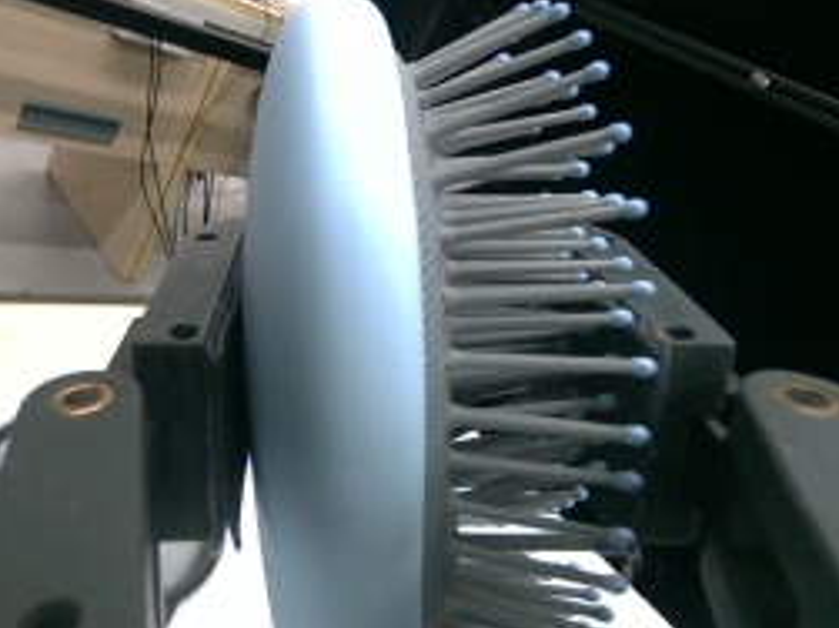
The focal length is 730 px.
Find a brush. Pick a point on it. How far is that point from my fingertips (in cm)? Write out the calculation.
Where the fingertips would meet: at (391, 275), depth ≈ 11.2 cm
Brush: at (416, 395), depth ≈ 7.2 cm
Ahead = object depth − fingertip depth = 7.2 − 11.2 = -4.0 cm
Right of the fingertips ≈ -0.1 cm
Down from the fingertips ≈ 1.0 cm
Straight-line distance = √(ahead² + right² + down²) = √((-4.0)² + (-0.1)² + 1.0²) = 4.1 cm
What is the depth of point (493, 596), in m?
0.081
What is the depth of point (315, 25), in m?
0.089
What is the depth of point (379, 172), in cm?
7.7
